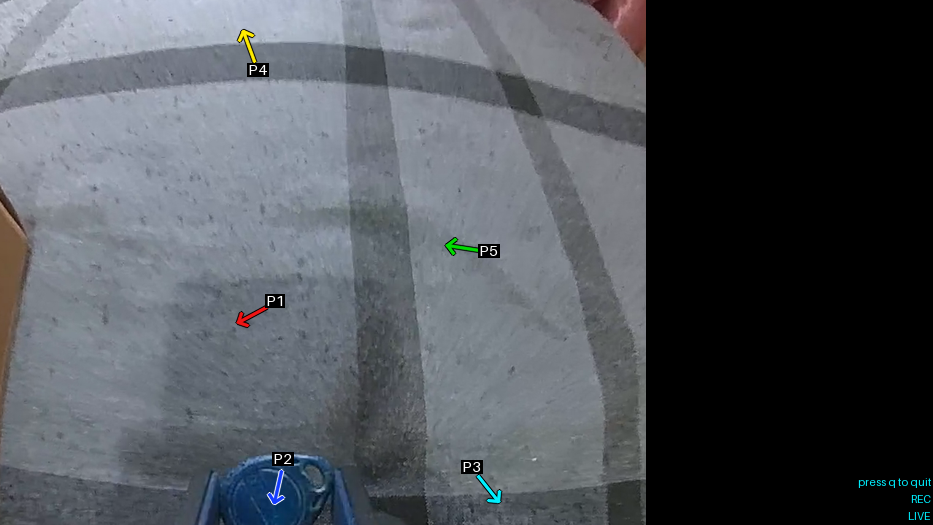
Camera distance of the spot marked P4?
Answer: 32cm
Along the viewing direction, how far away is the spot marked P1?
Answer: 18cm
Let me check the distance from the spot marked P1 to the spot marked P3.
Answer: 13cm
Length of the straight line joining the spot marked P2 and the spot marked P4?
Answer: 33cm
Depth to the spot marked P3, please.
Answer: 15cm
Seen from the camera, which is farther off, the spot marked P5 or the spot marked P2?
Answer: the spot marked P5
